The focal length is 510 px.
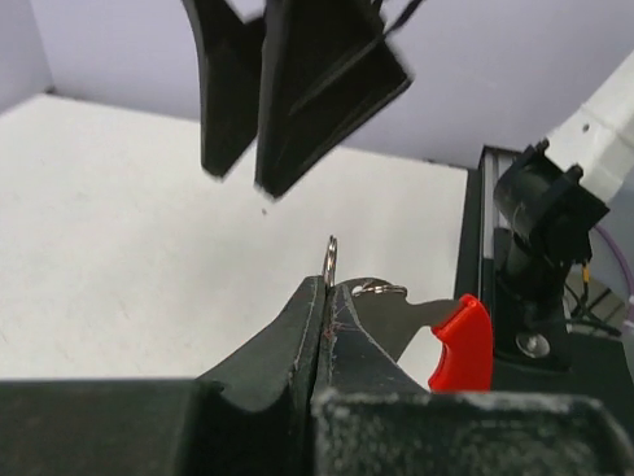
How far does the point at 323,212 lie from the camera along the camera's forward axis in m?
0.622

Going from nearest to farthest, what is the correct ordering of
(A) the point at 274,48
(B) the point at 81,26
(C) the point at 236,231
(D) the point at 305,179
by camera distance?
(A) the point at 274,48, (C) the point at 236,231, (D) the point at 305,179, (B) the point at 81,26

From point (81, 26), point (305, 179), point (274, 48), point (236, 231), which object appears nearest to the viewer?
point (274, 48)

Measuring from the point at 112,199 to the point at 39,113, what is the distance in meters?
0.289

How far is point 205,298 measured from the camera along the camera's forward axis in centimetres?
50.1

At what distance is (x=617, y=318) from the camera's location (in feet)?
1.613

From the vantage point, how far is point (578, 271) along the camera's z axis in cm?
51.7

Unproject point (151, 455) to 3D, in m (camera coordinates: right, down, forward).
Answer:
(-0.010, 0.013, 0.032)

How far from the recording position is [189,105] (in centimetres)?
85.4

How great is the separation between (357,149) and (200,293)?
35.2cm

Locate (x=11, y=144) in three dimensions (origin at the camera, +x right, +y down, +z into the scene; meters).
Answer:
(-0.424, -0.130, 0.721)

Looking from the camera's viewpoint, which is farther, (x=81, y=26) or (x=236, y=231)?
(x=81, y=26)

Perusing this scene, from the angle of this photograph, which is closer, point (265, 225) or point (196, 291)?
point (196, 291)

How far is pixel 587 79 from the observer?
66.3cm

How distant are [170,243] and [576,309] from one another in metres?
0.431

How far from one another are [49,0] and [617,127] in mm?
834

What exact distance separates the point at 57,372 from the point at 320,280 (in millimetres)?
369

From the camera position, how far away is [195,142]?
0.751 meters

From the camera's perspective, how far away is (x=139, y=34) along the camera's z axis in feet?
2.635

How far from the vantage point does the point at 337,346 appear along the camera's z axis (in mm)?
94

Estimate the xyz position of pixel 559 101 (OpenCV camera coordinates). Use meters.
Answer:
(0.338, -0.190, 0.690)

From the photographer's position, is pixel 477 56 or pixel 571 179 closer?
pixel 571 179

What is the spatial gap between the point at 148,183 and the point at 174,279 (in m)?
0.191
